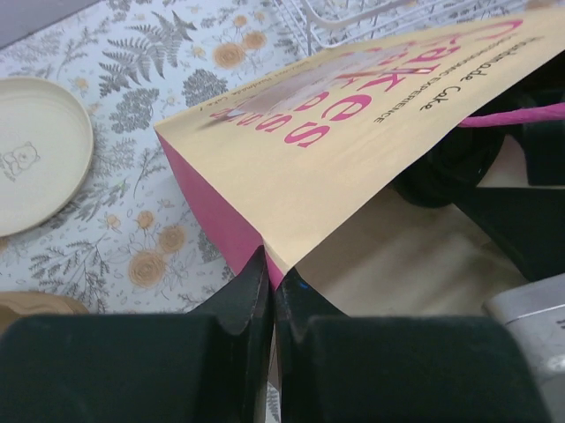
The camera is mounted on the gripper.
What's the distance to the surface at [64, 201] from the camera position?
[a] 101 mm
[b] 52 mm
[c] 377 mm
[d] 195 mm
-> c
How far does the surface at [239, 313] lie from the point of view of this shot?
[a] 78 mm
[b] 37 mm
-> a
how far between the paper bag at pixel [354, 140] and the surface at [95, 219]
[a] 756 mm
[b] 346 mm
-> b
Does the paper bag at pixel [354, 140] lie beyond 200 mm of the camera?
[a] No
[b] Yes
-> a
